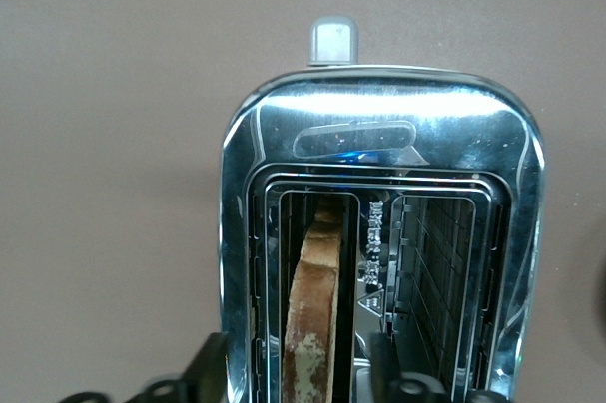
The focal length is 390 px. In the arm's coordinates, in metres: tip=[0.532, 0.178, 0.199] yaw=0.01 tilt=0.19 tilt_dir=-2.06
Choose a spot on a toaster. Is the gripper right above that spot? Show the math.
Toaster: pixel (379, 111)
Spot straight below the gripper: (298, 351)
Offset right in the picture: about 0.035 m
Offset up in the picture: about 0.099 m
Picture right, in the arm's axes = (cos(yaw), sin(yaw)) = (cos(0.01), sin(0.01)) = (1.000, 0.010)
Picture up, in the arm's axes = (-sin(yaw), cos(yaw)) = (-0.010, 1.000)
Move = offset right * picture right + offset up * picture up = 0.035 * (1.000, 0.010) + 0.099 * (-0.010, 1.000) = (0.034, 0.099) m
Target = tip + move = (0.532, 0.178) + (0.034, 0.099) = (0.566, 0.277) m
Length of the move = sqrt(0.034^2 + 0.099^2) = 0.105 m
Lined up (within 0.02 m)? 0.105 >= 0.02, so no
